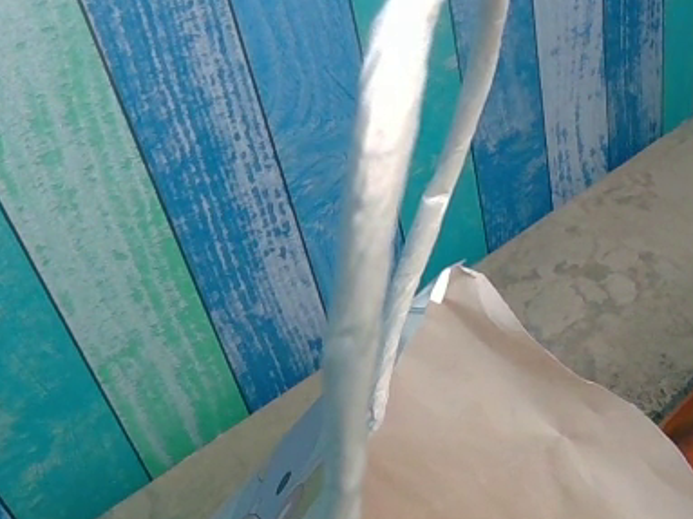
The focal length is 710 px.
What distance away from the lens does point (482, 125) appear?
0.650 m

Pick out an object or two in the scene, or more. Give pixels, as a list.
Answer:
- cord handle (406, 203)

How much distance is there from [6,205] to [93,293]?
82 millimetres

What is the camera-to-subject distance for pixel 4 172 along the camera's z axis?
0.420m

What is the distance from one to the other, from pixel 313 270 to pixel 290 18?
192 mm

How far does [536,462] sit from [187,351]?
0.372 metres

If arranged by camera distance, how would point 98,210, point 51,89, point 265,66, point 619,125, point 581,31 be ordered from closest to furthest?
1. point 51,89
2. point 98,210
3. point 265,66
4. point 581,31
5. point 619,125

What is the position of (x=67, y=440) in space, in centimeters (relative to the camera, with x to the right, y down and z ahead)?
(-19.9, 12.9, 48.7)

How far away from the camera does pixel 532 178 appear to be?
71.0cm

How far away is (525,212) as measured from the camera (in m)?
0.718

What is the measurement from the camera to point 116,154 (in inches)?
18.06

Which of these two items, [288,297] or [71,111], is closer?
[71,111]

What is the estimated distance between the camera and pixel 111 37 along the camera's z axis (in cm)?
43.8

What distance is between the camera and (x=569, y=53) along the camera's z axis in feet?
2.272

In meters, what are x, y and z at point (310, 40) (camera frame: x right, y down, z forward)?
(-0.027, -0.157, 0.522)

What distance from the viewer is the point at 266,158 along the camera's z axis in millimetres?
527

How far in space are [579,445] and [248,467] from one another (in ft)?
1.165

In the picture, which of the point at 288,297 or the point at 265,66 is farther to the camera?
the point at 288,297
